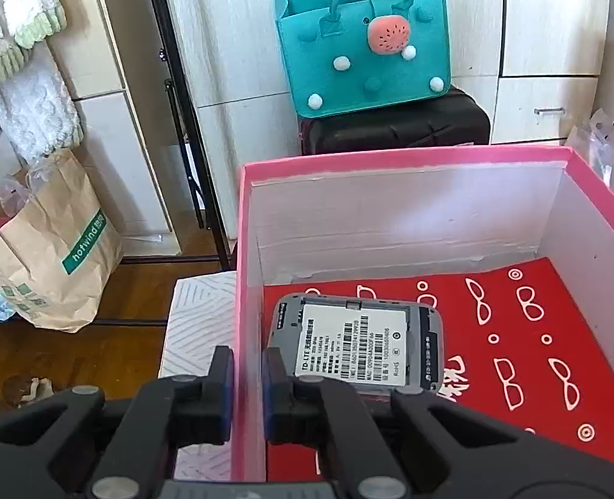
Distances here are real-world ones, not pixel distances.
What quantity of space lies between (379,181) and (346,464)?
0.662ft

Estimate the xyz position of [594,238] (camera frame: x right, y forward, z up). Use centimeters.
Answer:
(17.2, 23.0, 0.7)

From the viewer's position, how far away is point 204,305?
30.5cm

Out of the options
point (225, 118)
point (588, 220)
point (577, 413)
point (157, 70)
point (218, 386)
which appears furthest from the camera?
point (157, 70)

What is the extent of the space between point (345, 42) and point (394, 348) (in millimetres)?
577

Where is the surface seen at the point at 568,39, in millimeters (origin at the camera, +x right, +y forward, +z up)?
(664, 897, 506)

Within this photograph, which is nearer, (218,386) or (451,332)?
(218,386)

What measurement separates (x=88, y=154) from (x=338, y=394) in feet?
3.720

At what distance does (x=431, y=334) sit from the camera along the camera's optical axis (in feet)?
0.829

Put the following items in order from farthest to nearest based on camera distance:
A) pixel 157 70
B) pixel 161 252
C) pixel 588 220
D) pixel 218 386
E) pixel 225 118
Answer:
pixel 161 252, pixel 157 70, pixel 225 118, pixel 588 220, pixel 218 386

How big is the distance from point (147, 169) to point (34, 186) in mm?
333

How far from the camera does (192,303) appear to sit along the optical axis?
0.308 metres

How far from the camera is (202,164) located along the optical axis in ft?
3.304

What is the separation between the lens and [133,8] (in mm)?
922

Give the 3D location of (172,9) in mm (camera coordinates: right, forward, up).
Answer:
(-244, 755, 462)

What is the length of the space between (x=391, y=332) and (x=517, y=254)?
11.5cm

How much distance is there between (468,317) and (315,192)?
0.120 metres

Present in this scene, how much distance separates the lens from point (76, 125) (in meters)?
0.944

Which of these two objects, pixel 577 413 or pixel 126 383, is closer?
pixel 577 413

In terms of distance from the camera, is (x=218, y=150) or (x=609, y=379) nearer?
(x=609, y=379)

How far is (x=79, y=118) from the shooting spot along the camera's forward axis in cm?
97.6

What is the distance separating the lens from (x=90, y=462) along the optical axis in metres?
0.072

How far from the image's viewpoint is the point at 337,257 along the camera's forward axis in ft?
0.931
